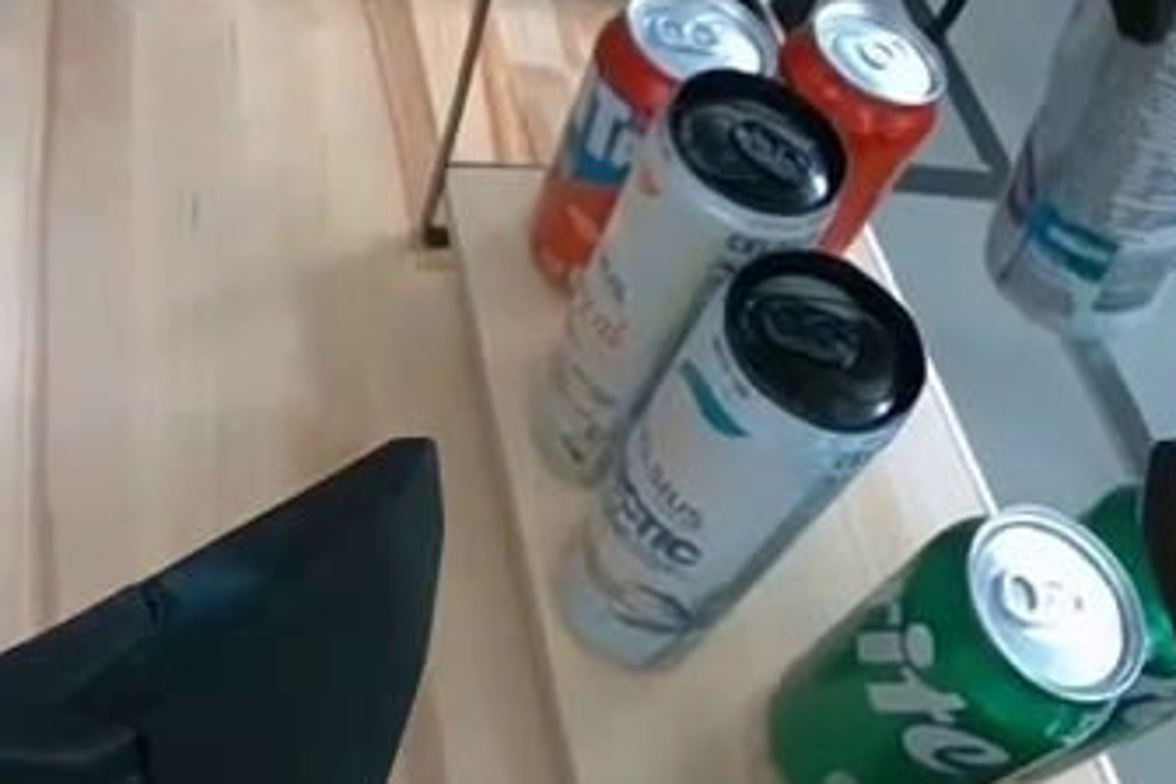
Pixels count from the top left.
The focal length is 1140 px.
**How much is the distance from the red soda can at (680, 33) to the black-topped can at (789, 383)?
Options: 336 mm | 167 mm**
167 mm

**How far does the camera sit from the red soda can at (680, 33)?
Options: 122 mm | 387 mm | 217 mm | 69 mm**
387 mm

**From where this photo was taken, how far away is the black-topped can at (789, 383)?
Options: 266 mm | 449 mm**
266 mm

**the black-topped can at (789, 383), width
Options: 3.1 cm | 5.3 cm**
5.3 cm

